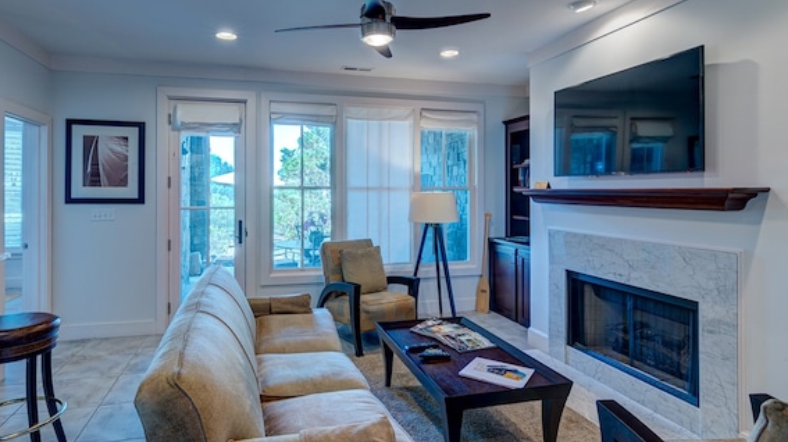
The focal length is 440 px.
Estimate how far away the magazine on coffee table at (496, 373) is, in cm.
227.5
